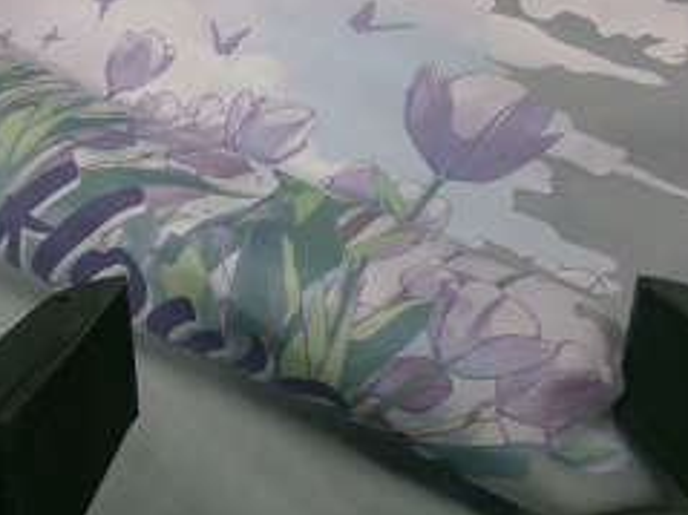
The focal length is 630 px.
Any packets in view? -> Nope.
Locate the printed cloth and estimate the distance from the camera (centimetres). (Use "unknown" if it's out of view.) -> (289, 139), 15.7 cm
